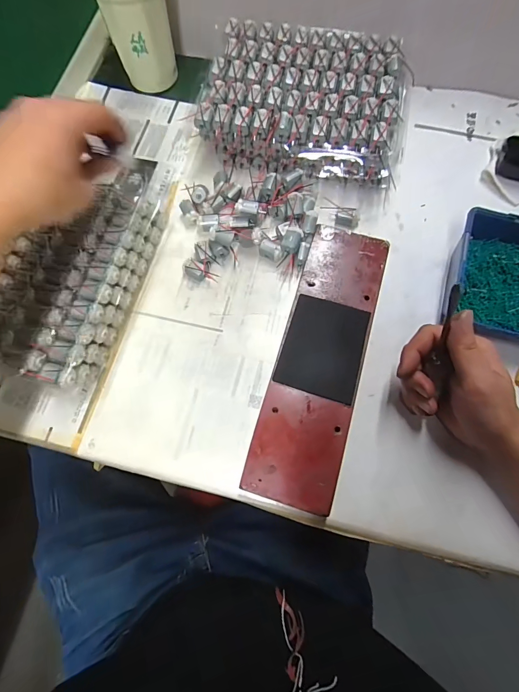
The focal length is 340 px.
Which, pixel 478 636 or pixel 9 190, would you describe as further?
pixel 478 636

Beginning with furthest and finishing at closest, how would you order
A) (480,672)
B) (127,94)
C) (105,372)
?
(480,672)
(127,94)
(105,372)

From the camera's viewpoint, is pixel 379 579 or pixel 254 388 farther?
pixel 379 579

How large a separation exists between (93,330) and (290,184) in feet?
0.90

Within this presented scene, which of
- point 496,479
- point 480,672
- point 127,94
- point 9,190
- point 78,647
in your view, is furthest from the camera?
point 480,672

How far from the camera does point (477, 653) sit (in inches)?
36.21

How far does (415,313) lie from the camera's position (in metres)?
0.39

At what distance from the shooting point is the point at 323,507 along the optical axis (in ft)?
0.99

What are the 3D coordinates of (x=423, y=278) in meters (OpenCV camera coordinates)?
(0.187, -0.077, 0.392)

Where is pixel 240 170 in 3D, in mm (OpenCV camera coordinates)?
(-24, -228, 446)

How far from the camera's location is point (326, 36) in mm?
428

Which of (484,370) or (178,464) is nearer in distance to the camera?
(484,370)

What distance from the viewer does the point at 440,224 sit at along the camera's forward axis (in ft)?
1.36

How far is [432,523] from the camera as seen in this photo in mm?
317

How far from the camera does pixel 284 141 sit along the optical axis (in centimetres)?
39.3

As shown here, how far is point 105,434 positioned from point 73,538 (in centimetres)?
20.4

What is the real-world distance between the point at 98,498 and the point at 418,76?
734 mm

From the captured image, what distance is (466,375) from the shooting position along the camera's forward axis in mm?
266

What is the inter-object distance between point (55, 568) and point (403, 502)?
16.92 inches

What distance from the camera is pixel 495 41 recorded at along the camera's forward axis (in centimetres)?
42.0

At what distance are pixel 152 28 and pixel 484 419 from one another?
1.896ft

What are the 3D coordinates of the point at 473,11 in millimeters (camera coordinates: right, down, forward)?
(252, -393, 404)

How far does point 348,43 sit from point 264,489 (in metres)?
0.52
